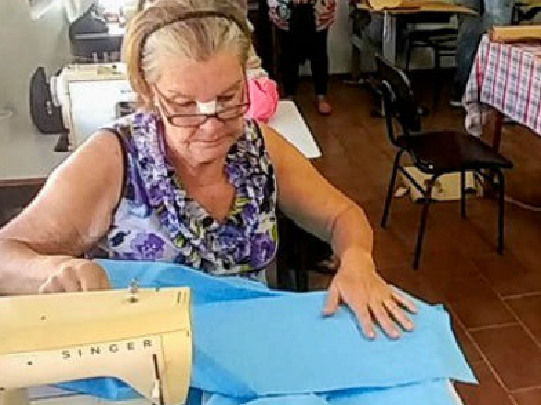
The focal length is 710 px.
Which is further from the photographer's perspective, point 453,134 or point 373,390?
point 453,134

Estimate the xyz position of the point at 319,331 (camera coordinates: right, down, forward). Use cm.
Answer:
(8, 20, 108)

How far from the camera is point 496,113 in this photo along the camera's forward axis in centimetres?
331

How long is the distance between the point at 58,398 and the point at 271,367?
1.06 feet

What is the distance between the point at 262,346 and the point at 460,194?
8.47 feet

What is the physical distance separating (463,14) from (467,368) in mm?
3589

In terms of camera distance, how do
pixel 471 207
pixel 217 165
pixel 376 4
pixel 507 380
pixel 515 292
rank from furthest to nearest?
1. pixel 376 4
2. pixel 471 207
3. pixel 515 292
4. pixel 507 380
5. pixel 217 165

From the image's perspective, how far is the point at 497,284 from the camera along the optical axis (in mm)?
2715

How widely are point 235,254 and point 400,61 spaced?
4.07 meters

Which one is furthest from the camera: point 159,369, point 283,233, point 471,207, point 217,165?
point 471,207

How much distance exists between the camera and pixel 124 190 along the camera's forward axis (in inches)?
52.5

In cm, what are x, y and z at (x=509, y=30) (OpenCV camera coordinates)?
(99, -71, 293)

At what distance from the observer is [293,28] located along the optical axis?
476 centimetres

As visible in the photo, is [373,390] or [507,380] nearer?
[373,390]

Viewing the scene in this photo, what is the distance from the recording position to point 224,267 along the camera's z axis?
4.55ft

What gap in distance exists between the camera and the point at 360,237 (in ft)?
4.43

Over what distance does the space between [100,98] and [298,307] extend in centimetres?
107

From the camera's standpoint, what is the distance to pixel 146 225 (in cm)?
134

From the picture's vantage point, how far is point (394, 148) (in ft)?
13.6

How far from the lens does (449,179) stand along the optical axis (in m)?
3.69

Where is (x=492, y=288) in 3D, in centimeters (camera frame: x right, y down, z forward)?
(84, 33, 269)

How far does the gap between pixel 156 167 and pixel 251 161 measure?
0.20m

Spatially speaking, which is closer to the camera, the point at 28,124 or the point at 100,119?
the point at 100,119
